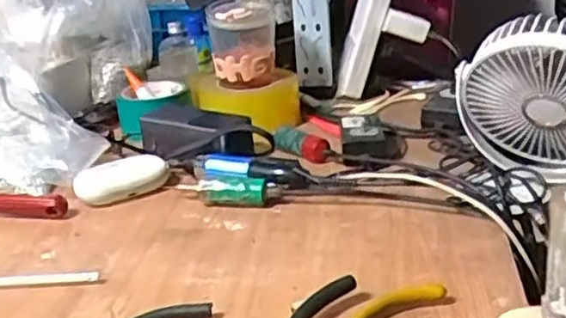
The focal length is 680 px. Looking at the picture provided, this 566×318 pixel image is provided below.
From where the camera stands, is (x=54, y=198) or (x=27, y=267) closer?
(x=27, y=267)

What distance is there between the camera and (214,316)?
0.49m

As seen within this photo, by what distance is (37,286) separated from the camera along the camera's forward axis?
535mm

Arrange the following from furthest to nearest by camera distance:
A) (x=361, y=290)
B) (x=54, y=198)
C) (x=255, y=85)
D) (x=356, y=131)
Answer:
(x=255, y=85) > (x=356, y=131) > (x=54, y=198) > (x=361, y=290)

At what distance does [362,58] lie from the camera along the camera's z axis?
889 millimetres

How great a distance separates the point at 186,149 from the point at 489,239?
31.9 centimetres

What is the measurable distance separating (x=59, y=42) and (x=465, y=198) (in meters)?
0.56

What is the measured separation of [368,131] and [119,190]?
0.872ft

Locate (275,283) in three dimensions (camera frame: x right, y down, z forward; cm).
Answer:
(-0.6, 9.4, 52.2)

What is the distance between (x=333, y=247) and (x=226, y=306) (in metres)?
0.11

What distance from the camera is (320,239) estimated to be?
0.58 metres

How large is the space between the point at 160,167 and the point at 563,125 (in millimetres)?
381

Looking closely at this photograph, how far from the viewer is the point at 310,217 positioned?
622mm

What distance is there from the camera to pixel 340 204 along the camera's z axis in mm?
630

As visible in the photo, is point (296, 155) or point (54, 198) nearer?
point (54, 198)

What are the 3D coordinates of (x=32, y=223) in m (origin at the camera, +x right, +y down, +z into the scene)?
(-0.236, 0.060, 0.639)

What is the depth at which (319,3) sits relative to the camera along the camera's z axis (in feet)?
2.91

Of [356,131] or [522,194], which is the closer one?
[522,194]

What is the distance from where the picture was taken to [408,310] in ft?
1.58

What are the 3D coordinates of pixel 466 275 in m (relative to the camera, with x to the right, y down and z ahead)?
(0.138, 0.088, 0.520)

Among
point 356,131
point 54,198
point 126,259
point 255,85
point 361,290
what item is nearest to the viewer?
point 361,290

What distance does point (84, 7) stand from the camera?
0.90m

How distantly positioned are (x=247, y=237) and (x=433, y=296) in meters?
0.18
